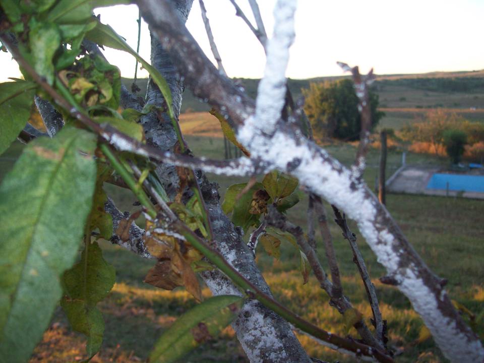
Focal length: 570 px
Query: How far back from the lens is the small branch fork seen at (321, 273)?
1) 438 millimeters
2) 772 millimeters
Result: 2
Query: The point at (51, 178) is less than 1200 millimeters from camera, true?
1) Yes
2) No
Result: 1
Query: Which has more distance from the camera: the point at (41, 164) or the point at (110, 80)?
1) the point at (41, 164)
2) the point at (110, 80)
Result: 2
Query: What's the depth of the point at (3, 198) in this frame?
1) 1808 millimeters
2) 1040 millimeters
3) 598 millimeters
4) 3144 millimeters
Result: 3
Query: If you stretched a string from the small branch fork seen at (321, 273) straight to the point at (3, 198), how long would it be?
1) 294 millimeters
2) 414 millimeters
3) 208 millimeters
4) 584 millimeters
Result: 2
